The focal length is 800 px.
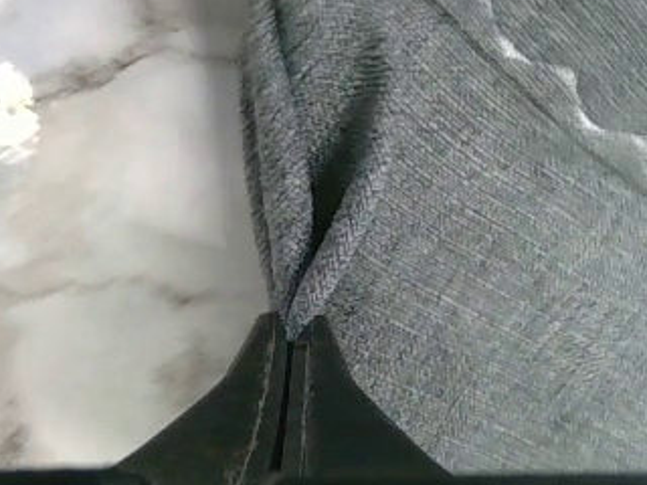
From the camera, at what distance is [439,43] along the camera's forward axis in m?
0.149

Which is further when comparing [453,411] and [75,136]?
[453,411]

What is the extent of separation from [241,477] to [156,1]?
0.091 m

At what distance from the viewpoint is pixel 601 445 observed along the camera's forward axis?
0.189 metres

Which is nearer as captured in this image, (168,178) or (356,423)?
(356,423)

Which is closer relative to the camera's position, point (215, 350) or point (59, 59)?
point (59, 59)

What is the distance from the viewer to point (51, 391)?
0.162 meters

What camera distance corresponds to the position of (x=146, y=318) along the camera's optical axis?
0.160 meters

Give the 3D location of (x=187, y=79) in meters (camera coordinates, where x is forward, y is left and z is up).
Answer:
(0.144, 0.025, 0.029)

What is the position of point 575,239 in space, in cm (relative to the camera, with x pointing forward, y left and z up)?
(16.8, -5.3, 0.1)

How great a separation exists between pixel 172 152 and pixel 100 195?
16 mm

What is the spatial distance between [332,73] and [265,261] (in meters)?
0.038

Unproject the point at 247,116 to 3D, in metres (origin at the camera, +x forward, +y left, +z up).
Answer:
(0.147, 0.014, 0.023)

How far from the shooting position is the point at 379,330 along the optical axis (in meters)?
0.167

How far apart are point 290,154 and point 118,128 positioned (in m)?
0.032

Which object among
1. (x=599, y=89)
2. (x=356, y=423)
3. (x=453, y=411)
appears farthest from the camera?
(x=453, y=411)

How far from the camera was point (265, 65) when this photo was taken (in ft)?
0.468

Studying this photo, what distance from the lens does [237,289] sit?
0.161 m

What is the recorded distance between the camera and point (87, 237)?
5.95 inches

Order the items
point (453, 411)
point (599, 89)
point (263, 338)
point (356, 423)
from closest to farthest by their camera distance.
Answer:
point (356, 423), point (263, 338), point (599, 89), point (453, 411)

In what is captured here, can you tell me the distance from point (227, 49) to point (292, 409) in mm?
72

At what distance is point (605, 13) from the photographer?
151mm

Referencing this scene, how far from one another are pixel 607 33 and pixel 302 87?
0.199ft
